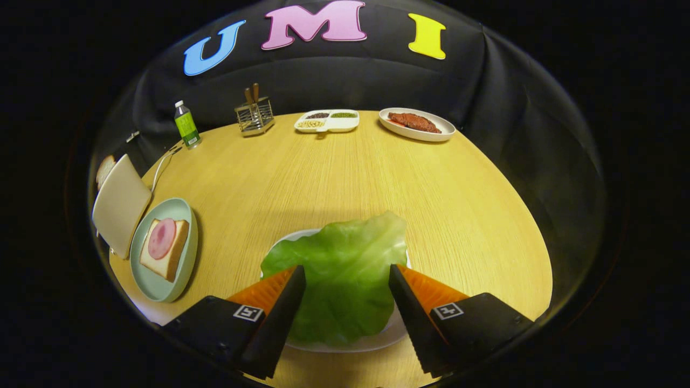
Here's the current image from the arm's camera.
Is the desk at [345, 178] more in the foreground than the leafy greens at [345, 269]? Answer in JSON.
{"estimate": false}

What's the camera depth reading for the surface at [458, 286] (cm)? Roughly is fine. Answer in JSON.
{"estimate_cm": 13}

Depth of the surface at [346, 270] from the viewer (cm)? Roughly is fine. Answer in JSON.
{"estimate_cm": 14}

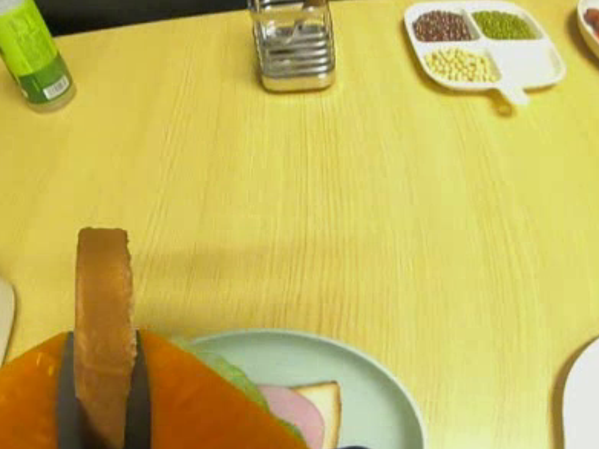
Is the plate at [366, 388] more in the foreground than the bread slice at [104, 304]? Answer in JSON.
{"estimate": false}

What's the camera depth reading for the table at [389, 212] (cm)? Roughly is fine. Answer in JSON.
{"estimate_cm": 40}

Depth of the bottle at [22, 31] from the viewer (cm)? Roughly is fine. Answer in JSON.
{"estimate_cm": 42}

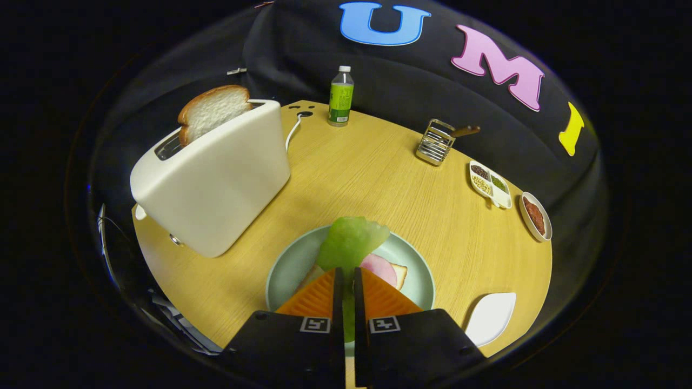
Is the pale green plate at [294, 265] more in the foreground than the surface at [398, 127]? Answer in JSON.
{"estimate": true}

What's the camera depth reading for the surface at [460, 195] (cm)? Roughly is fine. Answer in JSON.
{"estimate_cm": 36}

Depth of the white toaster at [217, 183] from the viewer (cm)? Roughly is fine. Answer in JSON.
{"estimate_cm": 15}

